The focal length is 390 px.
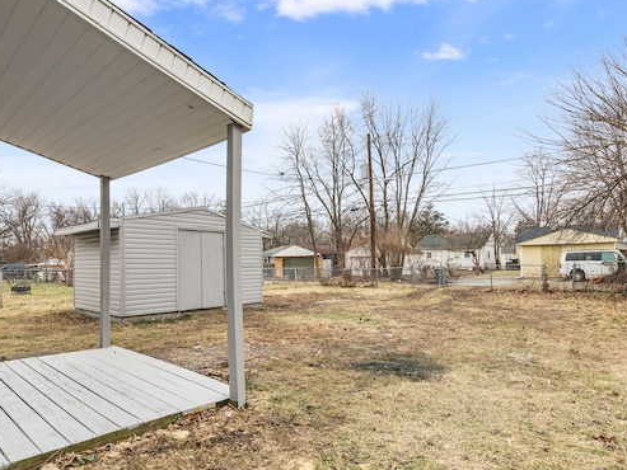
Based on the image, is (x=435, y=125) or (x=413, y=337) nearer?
(x=413, y=337)

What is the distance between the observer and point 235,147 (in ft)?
10.00

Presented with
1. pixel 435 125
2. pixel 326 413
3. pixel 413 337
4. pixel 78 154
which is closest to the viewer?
pixel 326 413

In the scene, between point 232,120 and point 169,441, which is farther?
point 232,120

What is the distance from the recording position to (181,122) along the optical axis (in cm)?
321

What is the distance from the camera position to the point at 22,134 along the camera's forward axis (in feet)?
11.8

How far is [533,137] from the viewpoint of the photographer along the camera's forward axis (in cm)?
1065

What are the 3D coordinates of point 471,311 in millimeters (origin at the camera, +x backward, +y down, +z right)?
(-9227, 1807, 3659)

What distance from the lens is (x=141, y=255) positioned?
26.4ft

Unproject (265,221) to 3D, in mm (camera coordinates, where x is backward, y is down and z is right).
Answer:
(-37715, -1287, -4819)

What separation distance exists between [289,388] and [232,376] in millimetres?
747

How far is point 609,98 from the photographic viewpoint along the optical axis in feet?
32.0

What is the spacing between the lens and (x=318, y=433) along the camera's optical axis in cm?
263

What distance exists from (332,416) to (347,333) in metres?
3.57

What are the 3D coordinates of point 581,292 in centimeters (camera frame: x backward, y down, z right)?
(-1219, 177, 808)

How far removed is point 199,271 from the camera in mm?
9091

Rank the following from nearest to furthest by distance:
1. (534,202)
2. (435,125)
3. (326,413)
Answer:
(326,413)
(435,125)
(534,202)

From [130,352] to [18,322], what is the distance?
5230 mm

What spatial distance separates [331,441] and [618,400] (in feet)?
8.36

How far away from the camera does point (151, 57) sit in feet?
7.98

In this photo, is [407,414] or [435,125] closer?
[407,414]

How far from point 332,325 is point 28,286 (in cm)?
1409

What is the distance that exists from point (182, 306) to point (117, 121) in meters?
6.21
